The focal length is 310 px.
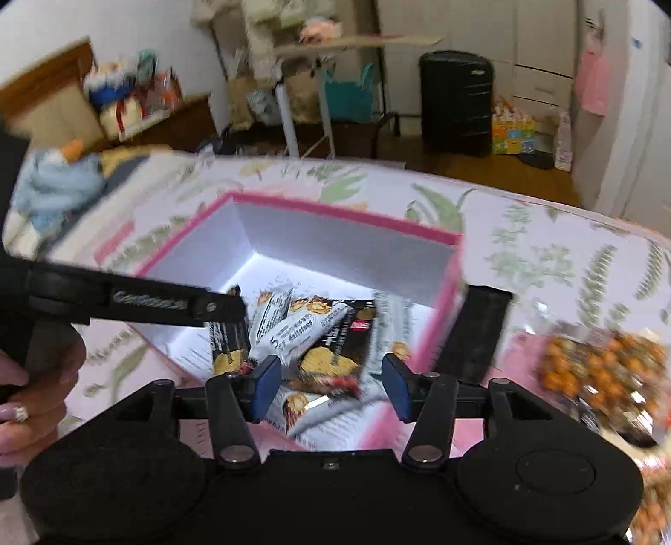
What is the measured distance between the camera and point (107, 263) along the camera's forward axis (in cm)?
51.0

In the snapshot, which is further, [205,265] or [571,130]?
[571,130]

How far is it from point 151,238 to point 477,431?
605 mm

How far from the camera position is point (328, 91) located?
1357 mm

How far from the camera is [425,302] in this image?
328 mm

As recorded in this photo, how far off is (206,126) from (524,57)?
167.0cm

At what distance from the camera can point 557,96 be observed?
4.167ft

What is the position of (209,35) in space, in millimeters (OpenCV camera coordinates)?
(-732, -1418, 1394)

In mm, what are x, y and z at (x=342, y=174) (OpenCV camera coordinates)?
(14, -186, 587)

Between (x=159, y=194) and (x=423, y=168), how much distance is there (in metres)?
1.22

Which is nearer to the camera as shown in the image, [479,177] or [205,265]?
[205,265]

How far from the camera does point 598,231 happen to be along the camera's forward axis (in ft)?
1.29

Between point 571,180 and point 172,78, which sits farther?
point 571,180

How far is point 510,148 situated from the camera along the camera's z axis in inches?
60.76

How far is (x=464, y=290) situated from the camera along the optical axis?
337 mm

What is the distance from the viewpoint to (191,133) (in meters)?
1.17

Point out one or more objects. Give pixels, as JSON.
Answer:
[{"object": "white wafer bar", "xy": [301, 327]}]

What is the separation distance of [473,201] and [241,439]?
50.4 cm
